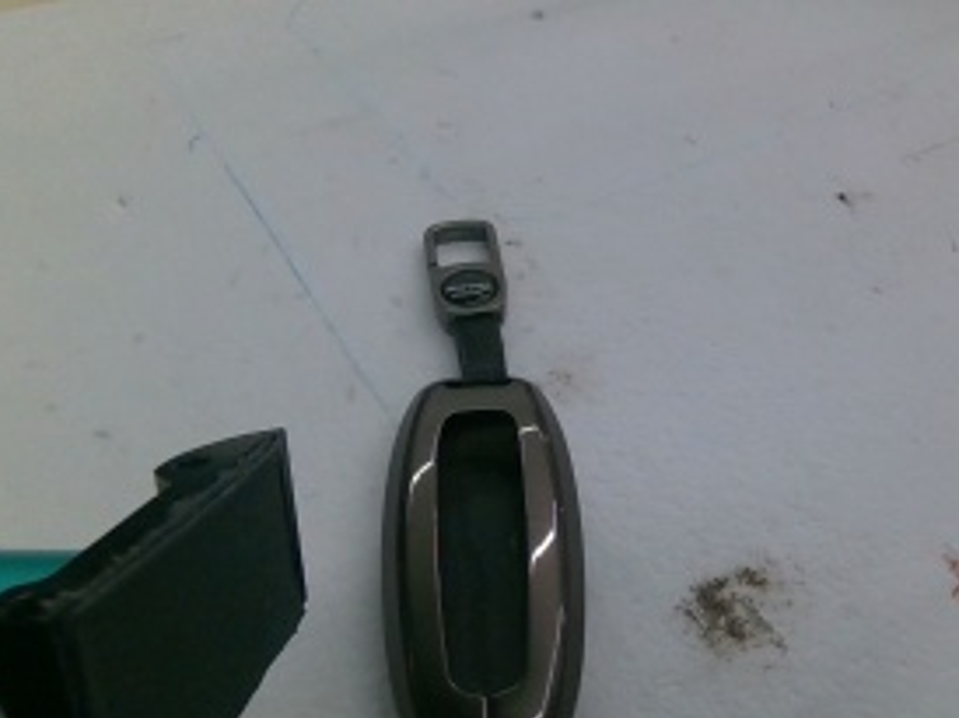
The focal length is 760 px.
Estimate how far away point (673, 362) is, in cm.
20.7
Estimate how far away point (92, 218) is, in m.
0.23
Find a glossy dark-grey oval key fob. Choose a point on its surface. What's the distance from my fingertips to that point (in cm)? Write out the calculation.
Where the fingertips would meet: at (653, 463), depth: about 11.2 cm
Glossy dark-grey oval key fob: at (484, 579), depth: about 15.3 cm
Ahead = object depth - fingertip depth = 15.3 - 11.2 = 4.1 cm
Right of the fingertips: about -3.0 cm
Down from the fingertips: about 2.6 cm
Straight-line distance = sqrt(ahead^2 + right^2 + down^2) = sqrt(4.1^2 + (-3.0)^2 + 2.6^2) = 5.7 cm
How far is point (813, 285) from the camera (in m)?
0.23
